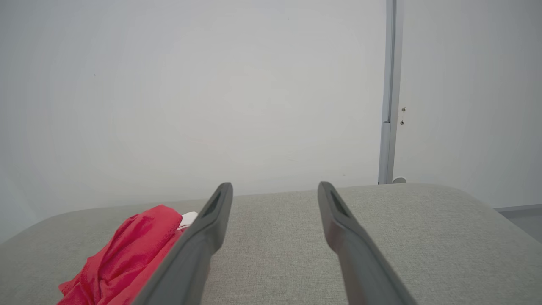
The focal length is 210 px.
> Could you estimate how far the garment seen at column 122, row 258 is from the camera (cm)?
22.5 cm
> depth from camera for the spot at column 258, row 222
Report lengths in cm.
37.8 cm
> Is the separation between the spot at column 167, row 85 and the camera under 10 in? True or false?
False
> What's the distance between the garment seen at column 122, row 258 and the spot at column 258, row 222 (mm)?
208 mm
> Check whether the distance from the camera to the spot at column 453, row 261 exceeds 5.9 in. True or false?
True
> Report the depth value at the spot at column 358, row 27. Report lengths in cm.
50.6 cm
